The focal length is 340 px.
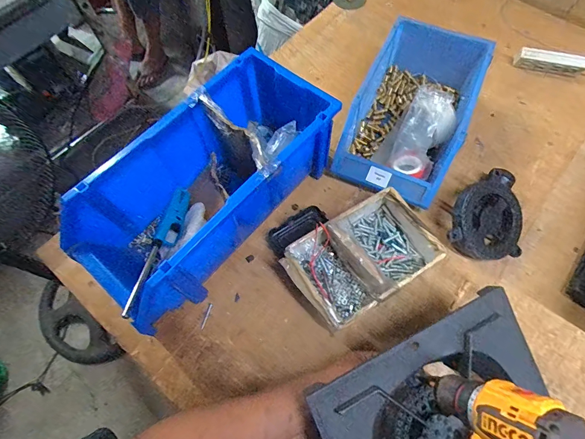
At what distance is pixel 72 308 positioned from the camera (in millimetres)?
1324

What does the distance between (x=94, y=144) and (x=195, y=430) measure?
1.531 metres

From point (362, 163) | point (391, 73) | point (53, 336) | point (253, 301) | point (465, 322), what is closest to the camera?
point (465, 322)

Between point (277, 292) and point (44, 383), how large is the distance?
1174 mm

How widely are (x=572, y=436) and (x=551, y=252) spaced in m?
0.414

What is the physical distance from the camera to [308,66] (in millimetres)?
807

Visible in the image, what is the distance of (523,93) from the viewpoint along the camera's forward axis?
752 millimetres

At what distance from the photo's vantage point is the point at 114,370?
125.7 cm

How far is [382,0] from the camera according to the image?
34.11 inches

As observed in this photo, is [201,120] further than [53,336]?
No

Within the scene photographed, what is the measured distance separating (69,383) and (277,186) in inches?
49.15

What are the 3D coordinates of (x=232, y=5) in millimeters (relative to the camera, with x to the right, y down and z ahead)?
(-250, -891, 1417)

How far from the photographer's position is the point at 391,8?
85.2cm

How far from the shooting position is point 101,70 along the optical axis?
1.309 meters

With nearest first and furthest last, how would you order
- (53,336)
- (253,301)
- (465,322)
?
(465,322) < (253,301) < (53,336)

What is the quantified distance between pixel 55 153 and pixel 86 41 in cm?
66.6

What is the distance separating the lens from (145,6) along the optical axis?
1577 mm

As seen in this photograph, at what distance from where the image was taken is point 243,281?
600mm

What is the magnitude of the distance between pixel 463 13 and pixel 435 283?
2.363 feet

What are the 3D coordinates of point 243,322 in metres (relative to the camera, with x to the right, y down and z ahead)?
(-0.082, 0.174, 0.575)

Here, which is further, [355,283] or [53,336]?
[53,336]

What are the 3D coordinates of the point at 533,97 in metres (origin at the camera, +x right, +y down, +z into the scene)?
(0.529, -0.267, 0.746)
